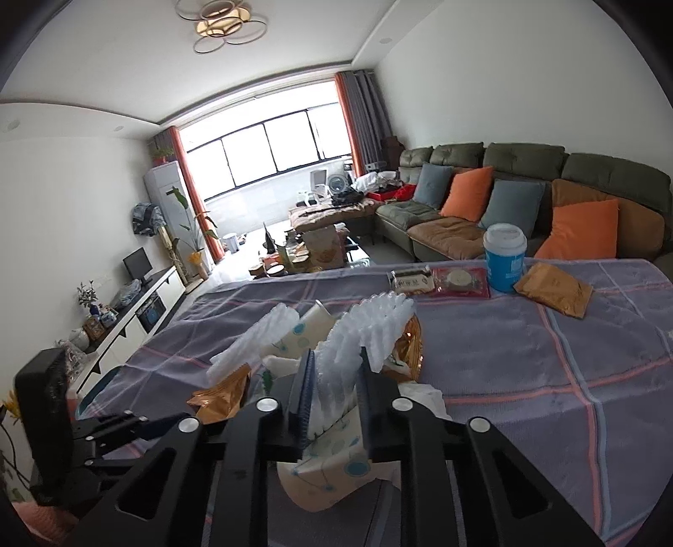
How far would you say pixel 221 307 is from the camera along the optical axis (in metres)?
0.432

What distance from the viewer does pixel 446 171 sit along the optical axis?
175.6 centimetres

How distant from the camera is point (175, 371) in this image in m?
0.292

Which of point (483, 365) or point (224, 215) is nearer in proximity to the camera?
point (483, 365)

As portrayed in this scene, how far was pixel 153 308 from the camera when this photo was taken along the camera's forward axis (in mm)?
1977

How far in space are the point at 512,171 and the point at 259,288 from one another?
161.9 cm

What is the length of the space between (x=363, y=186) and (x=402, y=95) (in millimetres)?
1361

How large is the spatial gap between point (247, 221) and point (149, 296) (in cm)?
270.1

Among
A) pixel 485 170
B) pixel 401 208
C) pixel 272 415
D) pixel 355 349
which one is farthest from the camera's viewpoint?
pixel 401 208

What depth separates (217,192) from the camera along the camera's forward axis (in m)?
4.032

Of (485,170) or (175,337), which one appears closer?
(175,337)

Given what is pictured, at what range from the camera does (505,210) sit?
3.756 feet

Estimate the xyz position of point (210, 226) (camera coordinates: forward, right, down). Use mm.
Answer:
(3352, -1747, -902)

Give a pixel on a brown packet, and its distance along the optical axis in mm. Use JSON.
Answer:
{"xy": [553, 288], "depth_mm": 238}

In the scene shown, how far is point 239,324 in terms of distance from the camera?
0.367m

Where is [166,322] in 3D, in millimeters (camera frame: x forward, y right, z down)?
(2151, -1628, 321)

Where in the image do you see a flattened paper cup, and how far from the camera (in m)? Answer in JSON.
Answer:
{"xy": [332, 467], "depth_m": 0.112}

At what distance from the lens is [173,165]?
267.6cm

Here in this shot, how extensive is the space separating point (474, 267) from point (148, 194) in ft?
12.333

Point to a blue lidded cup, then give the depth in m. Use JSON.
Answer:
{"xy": [504, 262], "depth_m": 0.263}
